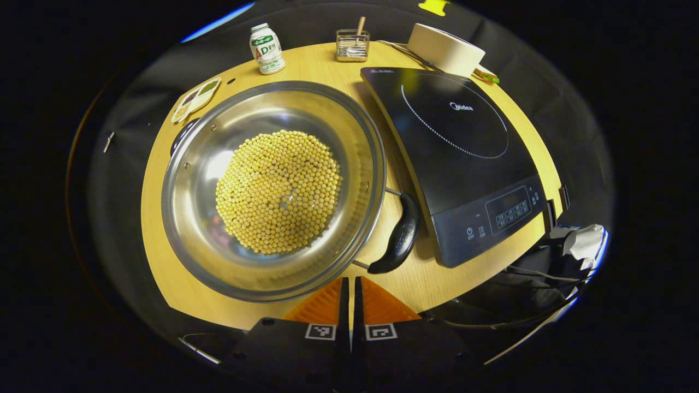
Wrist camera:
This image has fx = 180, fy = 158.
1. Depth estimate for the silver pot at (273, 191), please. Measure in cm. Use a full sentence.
The estimated depth of the silver pot at (273, 191) from the camera is 20.8cm.
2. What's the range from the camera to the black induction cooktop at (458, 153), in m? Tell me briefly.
The black induction cooktop at (458, 153) sits 0.174m from the camera.
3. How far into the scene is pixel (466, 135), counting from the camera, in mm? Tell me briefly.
In camera coordinates, pixel (466, 135) has a depth of 180mm.
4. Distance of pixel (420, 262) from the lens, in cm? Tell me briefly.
The camera sees pixel (420, 262) at a depth of 20.1cm.
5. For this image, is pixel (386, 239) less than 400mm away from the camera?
Yes.
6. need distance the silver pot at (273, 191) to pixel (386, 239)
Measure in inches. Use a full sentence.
Taking depth into account, the silver pot at (273, 191) and pixel (386, 239) are 6.2in apart.
